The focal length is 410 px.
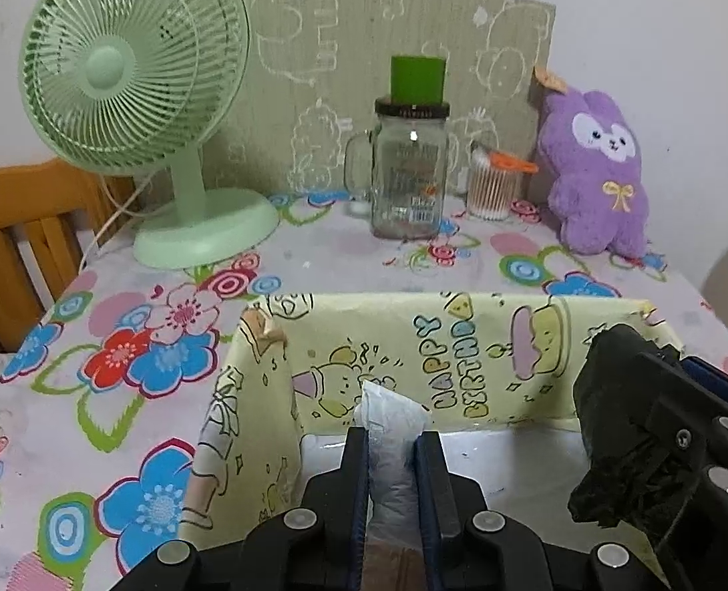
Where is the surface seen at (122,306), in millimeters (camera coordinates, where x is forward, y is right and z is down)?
(335, -224, 6)

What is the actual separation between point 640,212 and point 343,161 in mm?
374

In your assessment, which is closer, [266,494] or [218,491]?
[218,491]

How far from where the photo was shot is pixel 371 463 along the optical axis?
11.0 cm

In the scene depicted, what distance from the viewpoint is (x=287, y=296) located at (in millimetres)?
167

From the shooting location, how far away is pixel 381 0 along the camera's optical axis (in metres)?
0.397

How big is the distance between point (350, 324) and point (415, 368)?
36 millimetres

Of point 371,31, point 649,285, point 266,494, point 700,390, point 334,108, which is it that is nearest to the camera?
point 700,390

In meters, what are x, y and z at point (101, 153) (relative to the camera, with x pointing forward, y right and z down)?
(0.284, -0.224, -0.126)

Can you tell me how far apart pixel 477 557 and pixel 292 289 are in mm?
305

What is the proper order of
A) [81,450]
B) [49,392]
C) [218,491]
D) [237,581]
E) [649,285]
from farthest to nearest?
[649,285], [49,392], [81,450], [218,491], [237,581]

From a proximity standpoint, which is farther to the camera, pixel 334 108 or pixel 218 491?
pixel 334 108

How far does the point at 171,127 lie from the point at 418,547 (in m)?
0.331

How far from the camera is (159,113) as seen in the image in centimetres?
27.3

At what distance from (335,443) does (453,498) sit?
0.139 meters

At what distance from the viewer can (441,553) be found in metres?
0.063

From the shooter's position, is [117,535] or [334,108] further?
[334,108]

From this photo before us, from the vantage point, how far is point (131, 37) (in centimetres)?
22.2

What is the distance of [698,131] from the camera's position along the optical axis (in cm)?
44.9

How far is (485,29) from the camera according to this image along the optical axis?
1.351 feet

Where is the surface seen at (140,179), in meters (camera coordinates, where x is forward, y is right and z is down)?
(0.513, -0.321, -0.172)

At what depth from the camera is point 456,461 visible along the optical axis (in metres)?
0.197

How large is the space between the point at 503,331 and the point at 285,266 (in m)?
0.255
